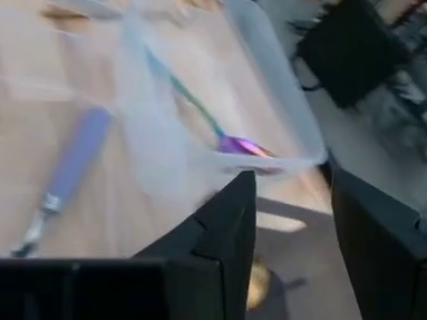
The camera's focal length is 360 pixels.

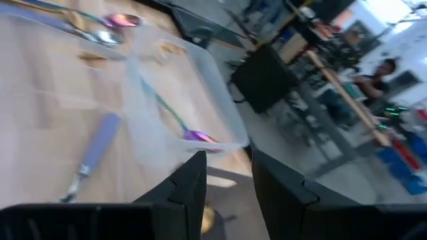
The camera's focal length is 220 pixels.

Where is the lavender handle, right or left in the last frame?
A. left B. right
A
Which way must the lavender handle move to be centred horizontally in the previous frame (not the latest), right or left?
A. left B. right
B
